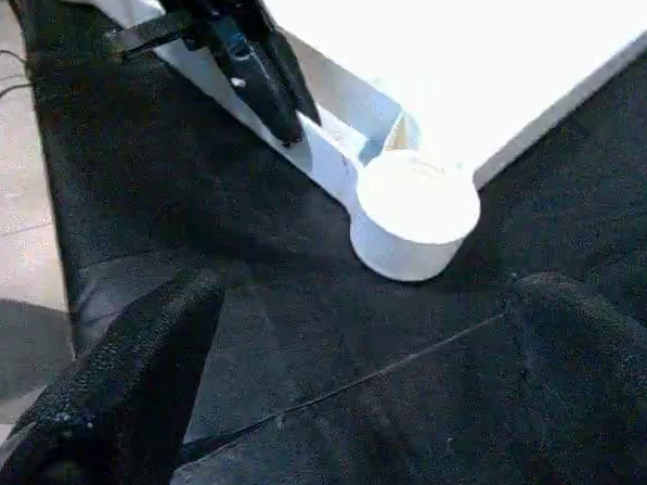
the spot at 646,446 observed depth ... 6 centimetres
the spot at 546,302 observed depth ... 8 centimetres
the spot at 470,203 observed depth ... 22 centimetres
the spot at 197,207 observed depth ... 26 centimetres
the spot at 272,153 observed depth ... 29 centimetres
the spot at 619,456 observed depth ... 6 centimetres
